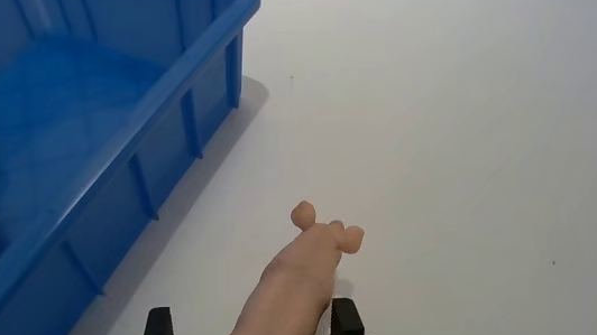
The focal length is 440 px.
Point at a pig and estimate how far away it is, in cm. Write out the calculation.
Location: (277, 300)
Endpoints: (248, 298), (317, 329)
Size in pixels = sqrt((317 - 248)**2 + (329 - 298)**2) = 76 px
Actual size ~ 2.7 cm
Distance = focal length * actual size / size in pixels = 440 * 2.7 / 76 = 15.6 cm
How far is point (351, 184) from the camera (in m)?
0.245
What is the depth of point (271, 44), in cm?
31.8
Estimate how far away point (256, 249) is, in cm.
22.1
